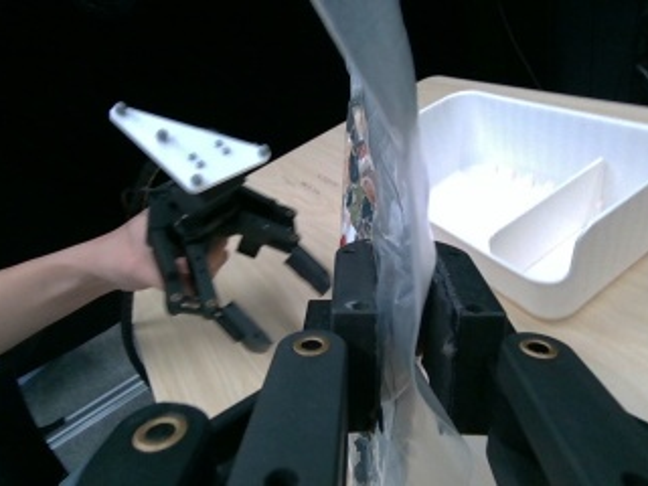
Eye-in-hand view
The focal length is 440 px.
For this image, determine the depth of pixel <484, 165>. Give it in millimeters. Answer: Close to 469 mm.
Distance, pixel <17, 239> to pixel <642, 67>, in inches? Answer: Around 70.6 in.
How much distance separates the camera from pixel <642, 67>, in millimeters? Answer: Its depth is about 1297 mm.
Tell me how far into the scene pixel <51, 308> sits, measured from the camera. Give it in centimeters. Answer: 40.8 cm or so.
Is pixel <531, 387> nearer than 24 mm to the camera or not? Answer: No.
